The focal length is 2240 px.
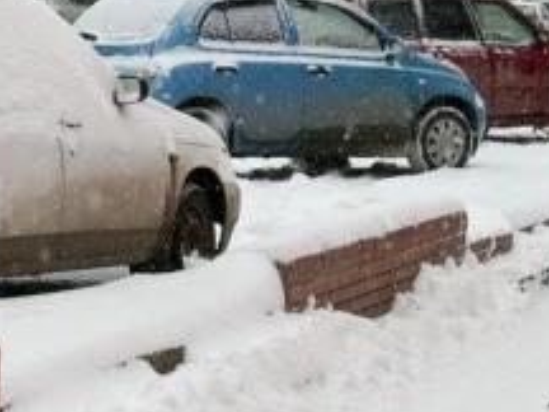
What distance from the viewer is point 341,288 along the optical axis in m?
9.91

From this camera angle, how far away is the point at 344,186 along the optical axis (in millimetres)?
17526

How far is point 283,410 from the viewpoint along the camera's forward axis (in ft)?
26.6

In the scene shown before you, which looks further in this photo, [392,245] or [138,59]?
[138,59]

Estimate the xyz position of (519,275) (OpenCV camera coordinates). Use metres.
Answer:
(1.33, 0.38, 12.32)

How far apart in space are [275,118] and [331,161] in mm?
1881

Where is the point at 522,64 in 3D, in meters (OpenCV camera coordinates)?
(2.52, -1.44, 23.08)

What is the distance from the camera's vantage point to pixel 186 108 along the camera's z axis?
16.8m

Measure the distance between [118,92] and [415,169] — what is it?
8.95 m

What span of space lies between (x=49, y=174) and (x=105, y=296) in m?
1.02

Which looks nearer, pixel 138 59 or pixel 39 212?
pixel 39 212

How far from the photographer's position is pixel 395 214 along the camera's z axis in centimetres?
1078

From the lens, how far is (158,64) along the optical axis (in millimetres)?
16660

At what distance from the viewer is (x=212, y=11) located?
17185 millimetres

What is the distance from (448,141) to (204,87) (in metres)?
3.11

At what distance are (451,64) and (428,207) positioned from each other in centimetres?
944

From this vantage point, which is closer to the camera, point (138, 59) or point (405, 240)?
point (405, 240)

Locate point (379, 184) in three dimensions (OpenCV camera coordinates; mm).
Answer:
(791, -163, 16996)

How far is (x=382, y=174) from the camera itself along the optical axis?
19.2m

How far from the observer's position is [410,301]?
10811 mm

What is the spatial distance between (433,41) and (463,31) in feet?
1.16
